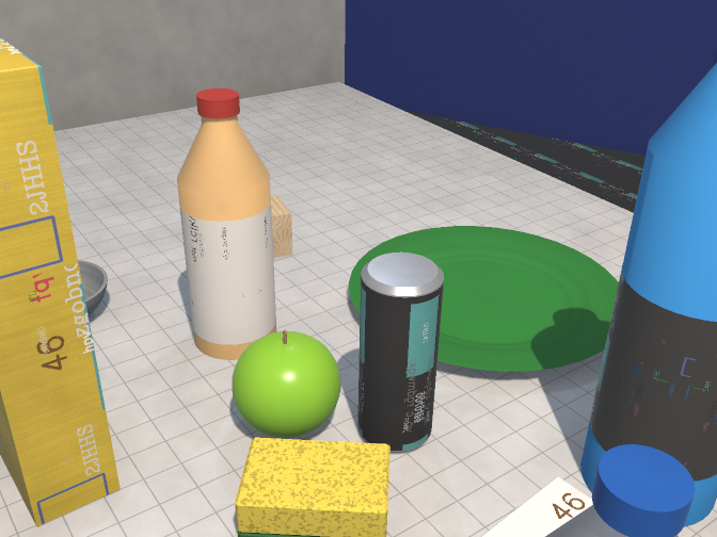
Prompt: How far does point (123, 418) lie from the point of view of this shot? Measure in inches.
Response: 22.4

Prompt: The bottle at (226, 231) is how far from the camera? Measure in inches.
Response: 22.6

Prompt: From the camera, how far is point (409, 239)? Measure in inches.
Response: 31.1

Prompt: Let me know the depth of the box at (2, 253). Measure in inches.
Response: 15.6

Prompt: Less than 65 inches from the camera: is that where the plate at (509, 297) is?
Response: yes

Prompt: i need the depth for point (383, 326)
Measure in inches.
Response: 19.2

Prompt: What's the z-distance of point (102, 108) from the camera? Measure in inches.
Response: 43.7

